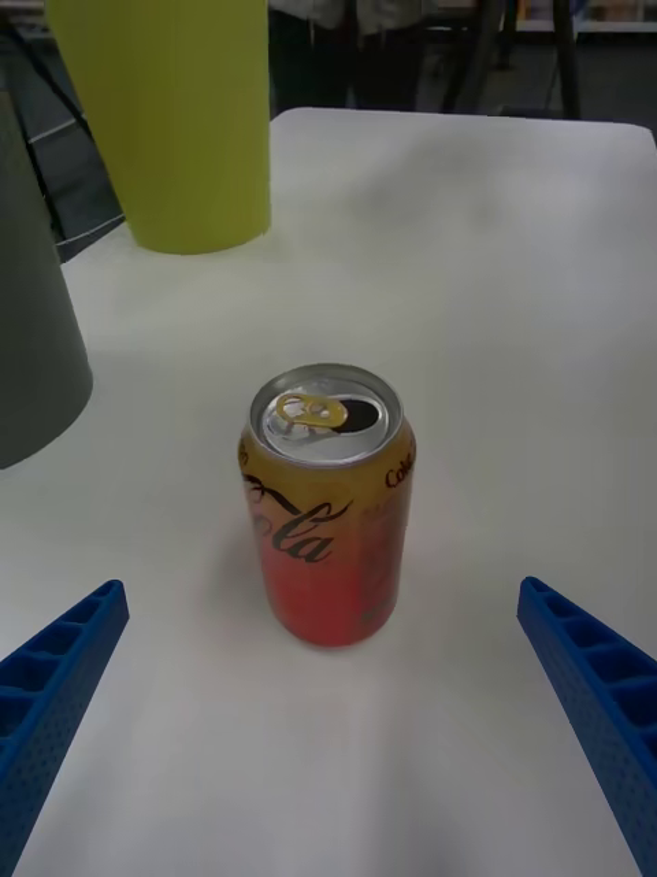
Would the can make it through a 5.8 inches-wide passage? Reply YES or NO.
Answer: YES.
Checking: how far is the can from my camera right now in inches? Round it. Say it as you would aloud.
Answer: Seven inches.
